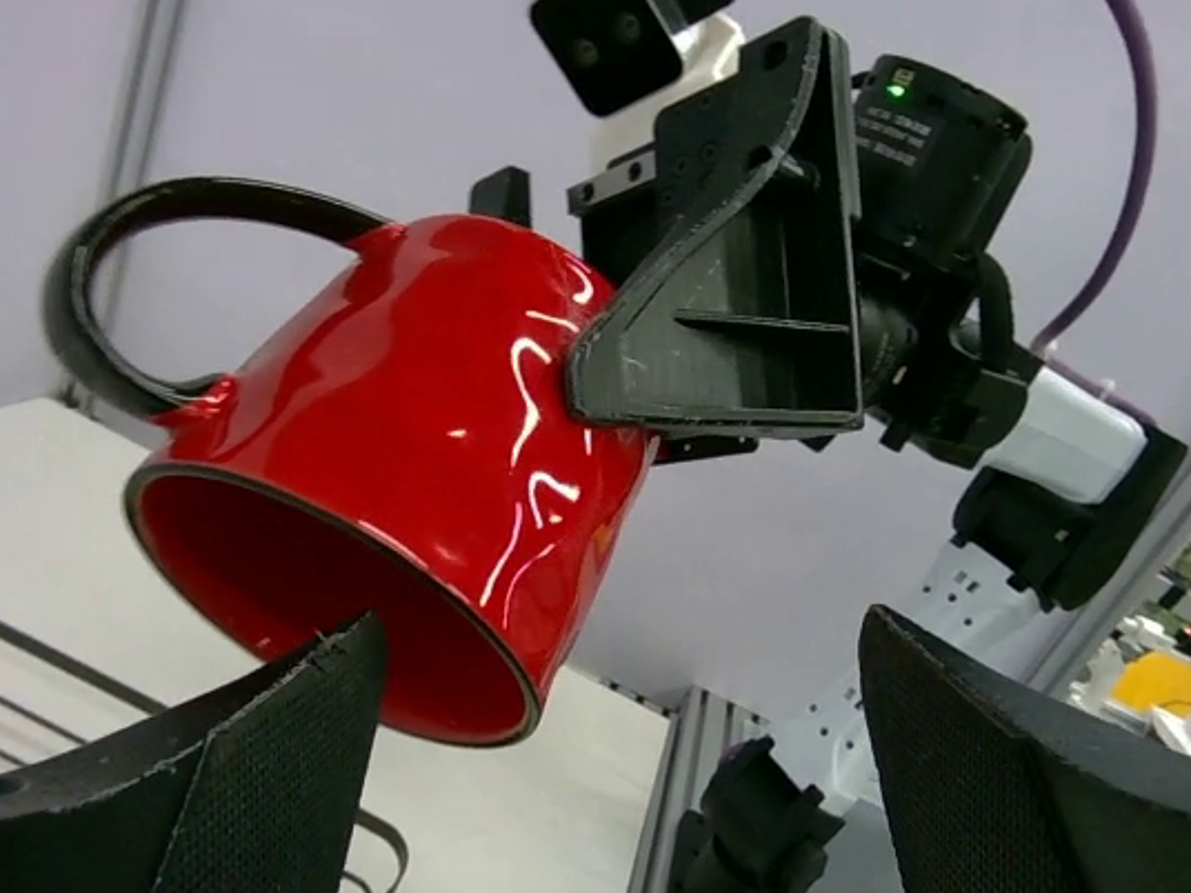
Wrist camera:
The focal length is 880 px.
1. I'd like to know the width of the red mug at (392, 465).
0.111 m
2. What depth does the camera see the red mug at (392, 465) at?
0.144 m
